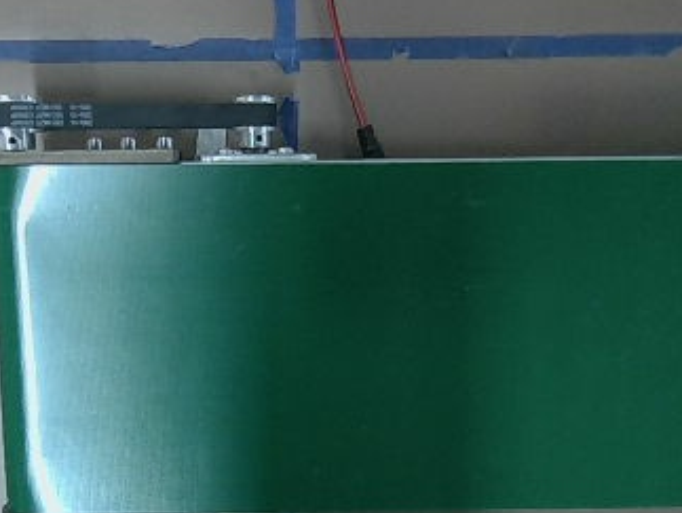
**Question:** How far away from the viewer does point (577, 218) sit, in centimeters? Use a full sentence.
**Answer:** The camera sees point (577, 218) at a depth of 41.4 cm.

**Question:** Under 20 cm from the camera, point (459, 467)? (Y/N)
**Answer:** N

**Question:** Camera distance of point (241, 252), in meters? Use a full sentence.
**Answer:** Point (241, 252) is at a depth of 0.399 m.

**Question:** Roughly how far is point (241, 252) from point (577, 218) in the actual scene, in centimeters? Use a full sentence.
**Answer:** The 3D distance between point (241, 252) and point (577, 218) comes to 13.6 cm.

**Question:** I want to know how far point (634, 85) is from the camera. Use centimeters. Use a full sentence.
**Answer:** From the lens, point (634, 85) is about 48.3 cm away.

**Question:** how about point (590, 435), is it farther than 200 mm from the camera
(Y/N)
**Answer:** Y

